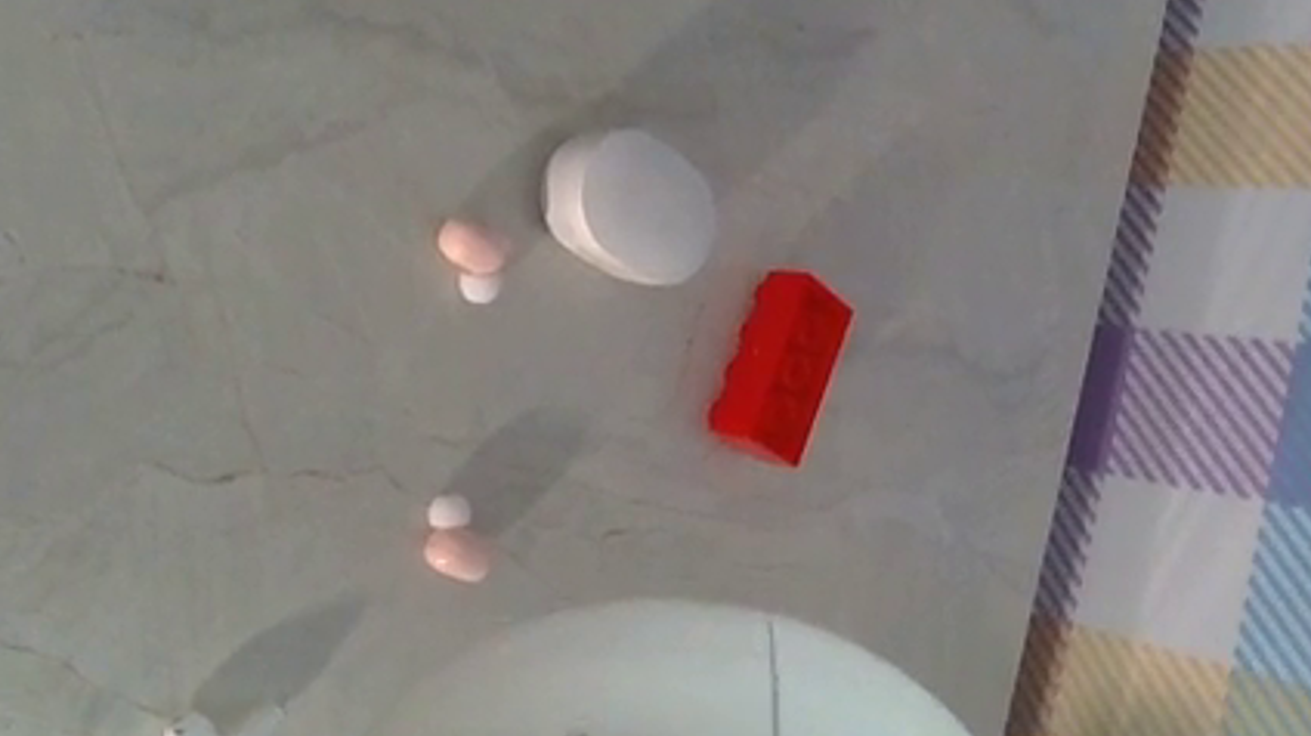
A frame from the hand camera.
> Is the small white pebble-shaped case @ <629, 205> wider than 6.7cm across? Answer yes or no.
no
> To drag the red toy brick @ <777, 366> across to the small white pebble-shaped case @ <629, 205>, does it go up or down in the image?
up
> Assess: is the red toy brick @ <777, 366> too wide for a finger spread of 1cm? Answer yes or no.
yes
